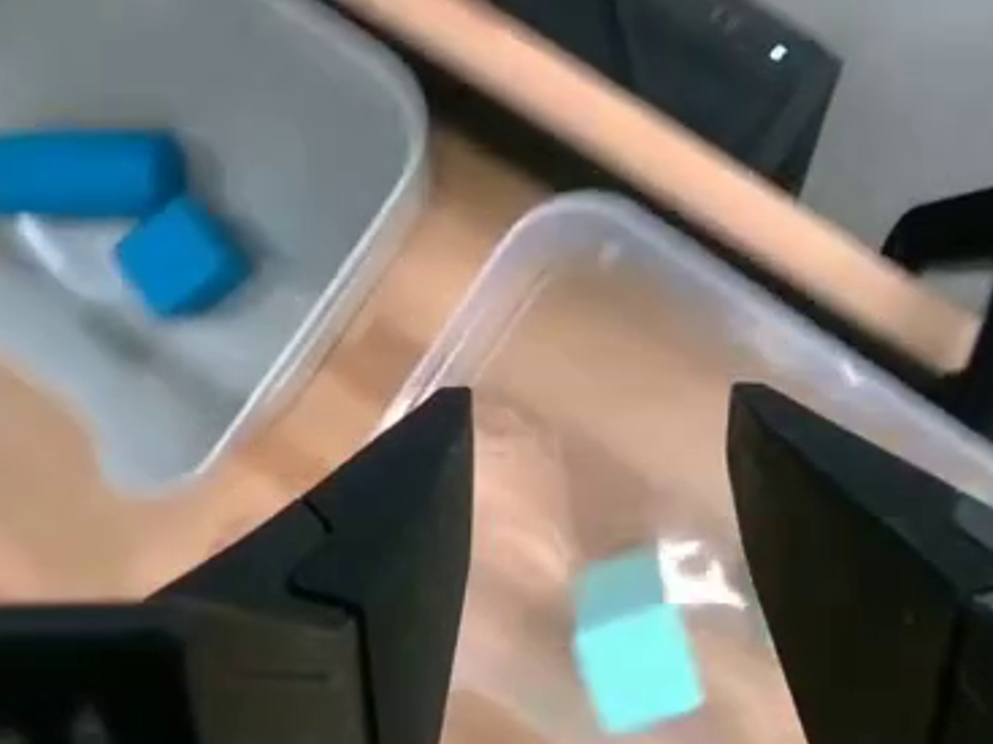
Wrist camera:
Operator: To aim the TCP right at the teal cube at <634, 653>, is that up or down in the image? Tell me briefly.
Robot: Down, as the camera sees it.
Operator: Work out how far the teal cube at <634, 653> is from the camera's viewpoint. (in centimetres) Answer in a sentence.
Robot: Its depth is about 24.7 centimeters.
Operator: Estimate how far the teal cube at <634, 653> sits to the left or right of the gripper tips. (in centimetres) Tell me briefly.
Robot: Probably 1.9 centimeters to the right.
